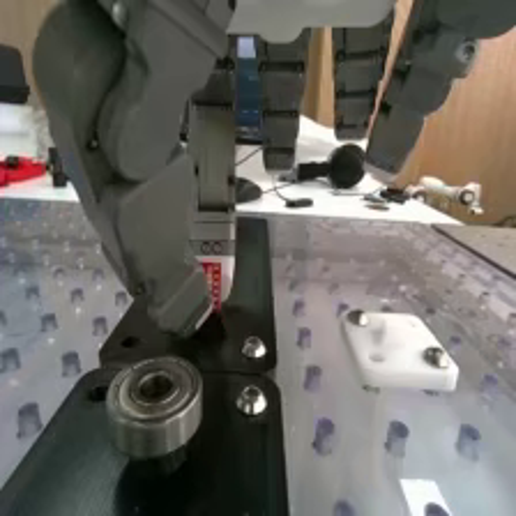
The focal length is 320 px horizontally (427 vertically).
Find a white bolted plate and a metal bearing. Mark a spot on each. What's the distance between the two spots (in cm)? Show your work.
White bolted plate: pixel (397, 348), depth: about 13.5 cm
Metal bearing: pixel (153, 404), depth: about 7.7 cm
Difference across the image: about 8.5 cm
Depth difference = 13.5 - 7.7 = 5.8 cm
Distance = sqrt(difference across the image^2 + depth difference^2) = sqrt(8.5^2 + 5.8^2) = 10.3 cm
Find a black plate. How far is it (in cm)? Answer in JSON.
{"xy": [247, 461], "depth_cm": 8.5}
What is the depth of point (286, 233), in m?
0.294
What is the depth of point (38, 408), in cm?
10.9
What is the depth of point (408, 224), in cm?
35.2
